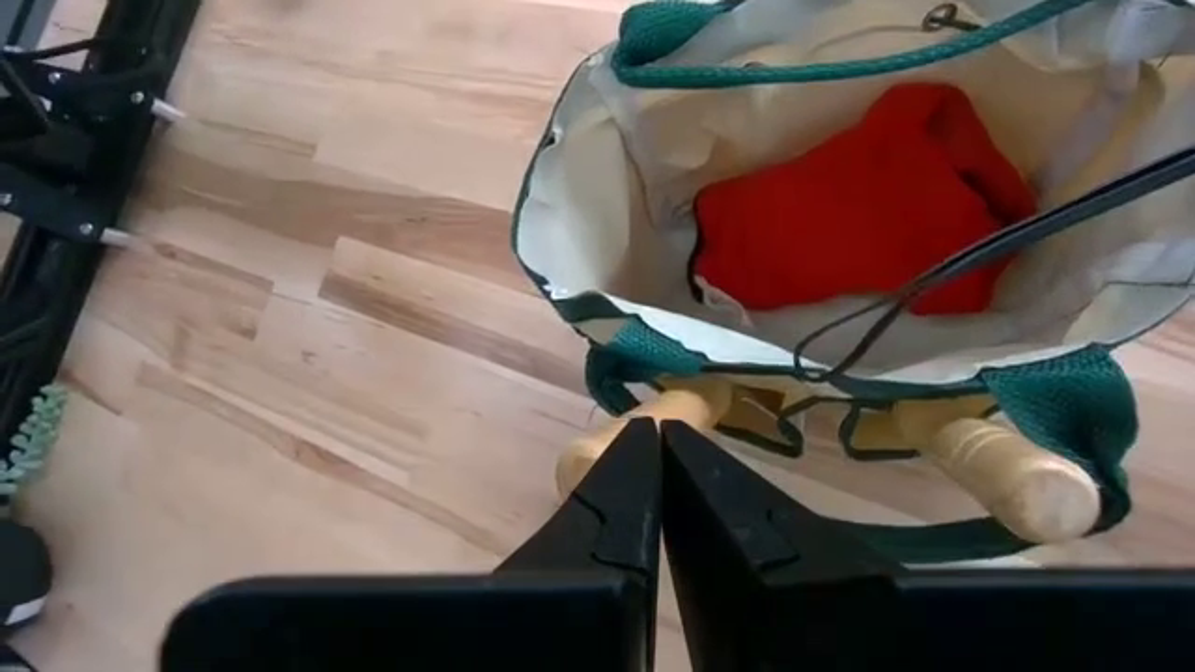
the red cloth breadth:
7.0 cm
